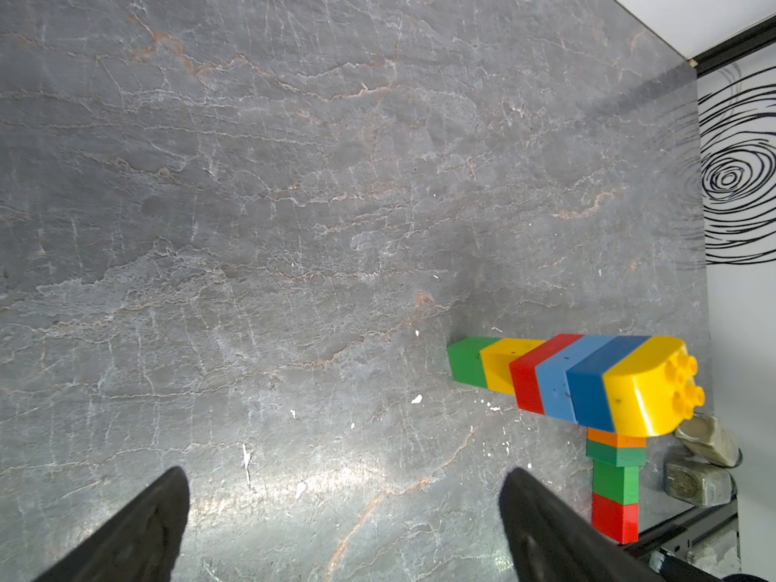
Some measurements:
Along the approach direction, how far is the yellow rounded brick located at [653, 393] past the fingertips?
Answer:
6.4 cm or so.
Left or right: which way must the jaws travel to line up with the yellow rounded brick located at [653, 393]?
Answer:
Confirmed: right.
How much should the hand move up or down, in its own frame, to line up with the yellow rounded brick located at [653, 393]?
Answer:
Move the gripper 2.8 cm down.
